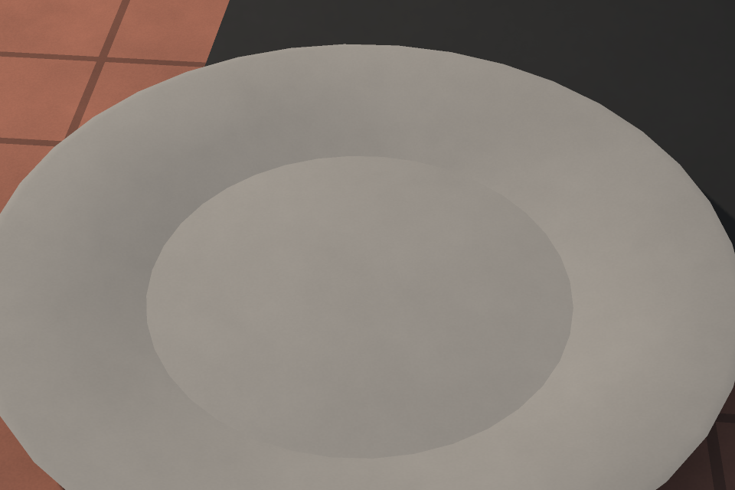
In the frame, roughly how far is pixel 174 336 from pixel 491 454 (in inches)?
4.28

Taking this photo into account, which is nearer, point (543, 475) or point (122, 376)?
point (543, 475)

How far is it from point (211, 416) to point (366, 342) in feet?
0.182

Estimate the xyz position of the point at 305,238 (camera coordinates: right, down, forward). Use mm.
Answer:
(-21, -2, 435)

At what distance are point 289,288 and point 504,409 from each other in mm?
85

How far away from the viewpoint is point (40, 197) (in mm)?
429

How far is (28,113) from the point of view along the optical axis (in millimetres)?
493

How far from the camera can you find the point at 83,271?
16.24 inches

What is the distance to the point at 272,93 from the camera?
481mm

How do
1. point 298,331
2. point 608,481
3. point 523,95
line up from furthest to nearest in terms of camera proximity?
1. point 523,95
2. point 298,331
3. point 608,481

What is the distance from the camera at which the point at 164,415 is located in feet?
1.220

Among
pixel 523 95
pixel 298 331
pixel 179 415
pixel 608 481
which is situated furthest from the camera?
pixel 523 95

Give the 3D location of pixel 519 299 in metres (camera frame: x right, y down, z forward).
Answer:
(0.050, 0.018, 0.414)

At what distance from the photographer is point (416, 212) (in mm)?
446

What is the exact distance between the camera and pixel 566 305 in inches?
16.24

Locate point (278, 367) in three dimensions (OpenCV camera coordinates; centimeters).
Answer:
(-2.8, 3.8, 39.1)

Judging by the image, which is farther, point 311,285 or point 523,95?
point 523,95

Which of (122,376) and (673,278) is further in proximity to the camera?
(673,278)

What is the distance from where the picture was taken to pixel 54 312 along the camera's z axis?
395mm

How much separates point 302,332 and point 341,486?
0.213ft

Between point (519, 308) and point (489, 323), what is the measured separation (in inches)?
0.48

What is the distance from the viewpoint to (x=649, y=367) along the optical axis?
0.381 metres

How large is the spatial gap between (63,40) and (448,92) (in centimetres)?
16.9
